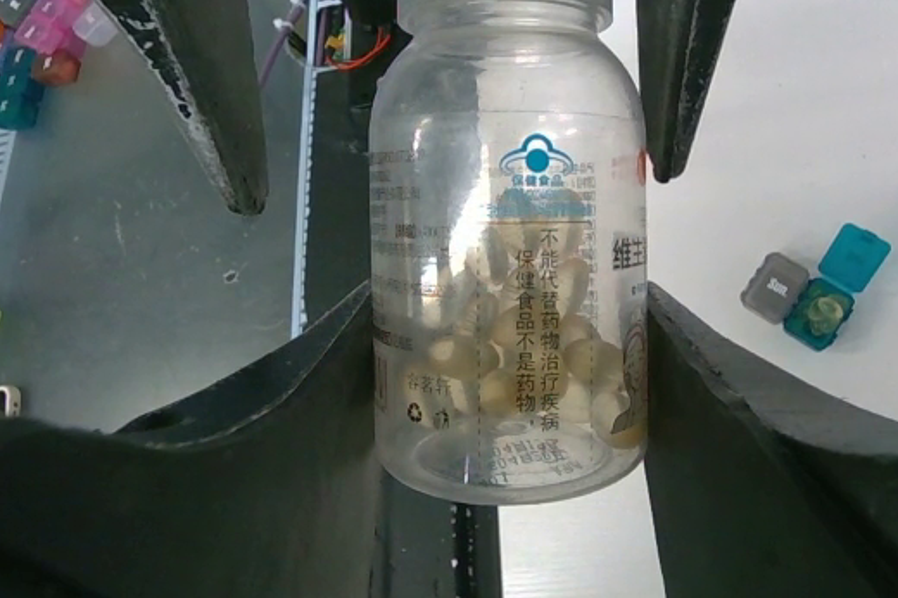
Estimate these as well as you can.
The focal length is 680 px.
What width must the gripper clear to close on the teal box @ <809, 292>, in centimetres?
2.8 centimetres
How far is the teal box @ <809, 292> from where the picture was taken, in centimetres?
41.4 centimetres
